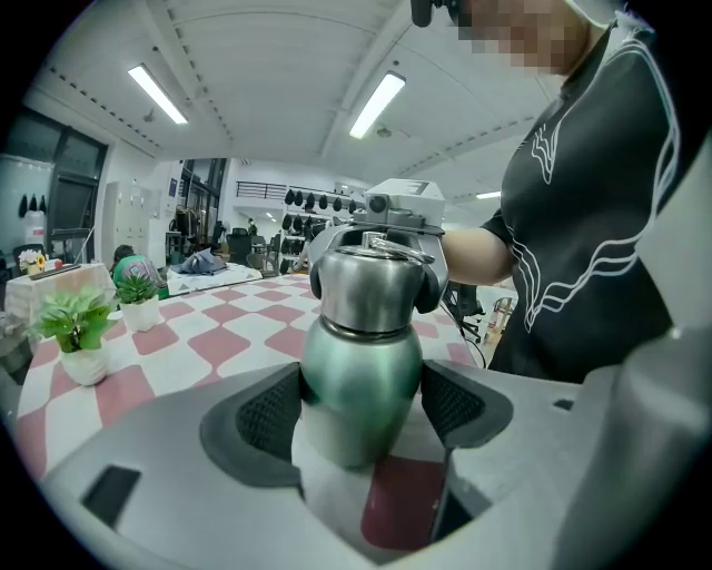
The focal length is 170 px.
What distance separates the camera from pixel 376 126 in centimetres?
199.2

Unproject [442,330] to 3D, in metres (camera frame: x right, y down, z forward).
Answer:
(0.167, 0.098, 0.311)

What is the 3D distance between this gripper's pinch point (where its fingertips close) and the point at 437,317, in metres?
0.322

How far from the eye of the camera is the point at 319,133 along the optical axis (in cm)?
226.4

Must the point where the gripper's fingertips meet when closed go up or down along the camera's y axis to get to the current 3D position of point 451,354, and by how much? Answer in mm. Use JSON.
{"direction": "down", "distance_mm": 58}

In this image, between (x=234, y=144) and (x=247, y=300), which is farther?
(x=234, y=144)

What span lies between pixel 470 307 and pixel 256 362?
79.08 inches

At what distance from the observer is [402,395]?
0.068 meters

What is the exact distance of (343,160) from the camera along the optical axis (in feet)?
10.502

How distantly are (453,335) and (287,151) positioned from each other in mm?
4004

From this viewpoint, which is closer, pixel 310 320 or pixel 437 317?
pixel 310 320

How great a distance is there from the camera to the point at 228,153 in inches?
90.88

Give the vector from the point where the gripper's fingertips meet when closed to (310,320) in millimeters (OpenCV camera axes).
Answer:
(-96, 17, 187)

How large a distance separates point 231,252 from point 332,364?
324.0 centimetres

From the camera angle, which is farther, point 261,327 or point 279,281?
point 279,281

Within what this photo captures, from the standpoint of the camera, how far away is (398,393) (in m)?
0.067

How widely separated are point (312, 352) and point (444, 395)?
66mm

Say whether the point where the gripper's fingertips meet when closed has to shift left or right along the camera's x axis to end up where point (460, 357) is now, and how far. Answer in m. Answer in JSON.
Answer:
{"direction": "right", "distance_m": 0.143}

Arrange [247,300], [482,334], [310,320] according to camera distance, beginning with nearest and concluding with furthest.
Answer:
[310,320] < [247,300] < [482,334]

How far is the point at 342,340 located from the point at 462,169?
409.1 centimetres

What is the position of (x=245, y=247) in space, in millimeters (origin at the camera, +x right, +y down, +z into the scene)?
(-2015, -600, 2619)

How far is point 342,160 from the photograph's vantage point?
3195 mm

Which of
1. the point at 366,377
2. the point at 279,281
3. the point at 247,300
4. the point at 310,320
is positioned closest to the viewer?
the point at 366,377

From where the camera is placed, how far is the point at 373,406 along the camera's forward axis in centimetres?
6.4

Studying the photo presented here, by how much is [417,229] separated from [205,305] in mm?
404

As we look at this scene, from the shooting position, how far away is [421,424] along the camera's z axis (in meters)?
0.116

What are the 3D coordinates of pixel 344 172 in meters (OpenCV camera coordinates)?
(-0.332, -2.473, 3.392)
